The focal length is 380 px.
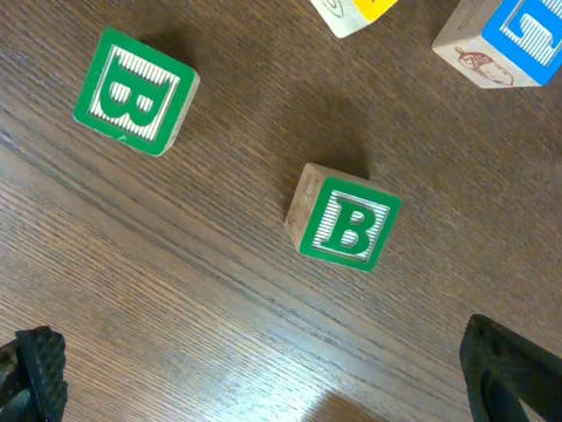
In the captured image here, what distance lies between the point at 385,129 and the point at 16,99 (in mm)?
146

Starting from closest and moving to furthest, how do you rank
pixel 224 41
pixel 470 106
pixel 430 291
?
pixel 224 41
pixel 470 106
pixel 430 291

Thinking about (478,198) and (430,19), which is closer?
(430,19)

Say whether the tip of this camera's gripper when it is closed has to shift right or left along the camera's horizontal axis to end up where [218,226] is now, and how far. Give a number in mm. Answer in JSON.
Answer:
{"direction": "left", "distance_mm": 19}

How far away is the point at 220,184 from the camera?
0.514ft

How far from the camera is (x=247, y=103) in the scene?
150mm

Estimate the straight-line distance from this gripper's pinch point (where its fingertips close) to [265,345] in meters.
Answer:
0.092

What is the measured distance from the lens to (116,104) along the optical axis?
0.115m

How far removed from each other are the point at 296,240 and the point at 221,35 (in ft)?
0.269

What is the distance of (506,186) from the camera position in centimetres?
17.6

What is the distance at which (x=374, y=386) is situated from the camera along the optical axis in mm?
197

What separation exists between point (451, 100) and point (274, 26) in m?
0.079

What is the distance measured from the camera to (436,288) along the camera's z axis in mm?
186

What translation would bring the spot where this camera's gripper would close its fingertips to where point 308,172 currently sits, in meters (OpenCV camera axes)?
(0.018, -0.048, 0.051)

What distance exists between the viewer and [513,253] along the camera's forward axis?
187 millimetres

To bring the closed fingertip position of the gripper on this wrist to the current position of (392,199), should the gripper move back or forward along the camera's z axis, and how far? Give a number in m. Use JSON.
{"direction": "forward", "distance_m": 0.042}

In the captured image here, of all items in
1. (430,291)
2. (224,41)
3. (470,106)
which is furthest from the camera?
(430,291)

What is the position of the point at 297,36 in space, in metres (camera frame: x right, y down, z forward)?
(0.006, -0.066, 0.146)

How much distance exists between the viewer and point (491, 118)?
167 mm

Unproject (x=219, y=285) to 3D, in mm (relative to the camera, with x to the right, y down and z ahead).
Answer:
(-28, 33, 169)

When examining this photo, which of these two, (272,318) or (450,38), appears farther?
(272,318)

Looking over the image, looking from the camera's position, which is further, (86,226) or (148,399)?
(148,399)

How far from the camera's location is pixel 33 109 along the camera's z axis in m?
0.138

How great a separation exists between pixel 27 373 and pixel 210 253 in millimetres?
95

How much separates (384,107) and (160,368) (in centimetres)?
15.5

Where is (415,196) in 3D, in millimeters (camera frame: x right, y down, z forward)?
(58, -6, 171)

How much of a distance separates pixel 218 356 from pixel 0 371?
121 mm
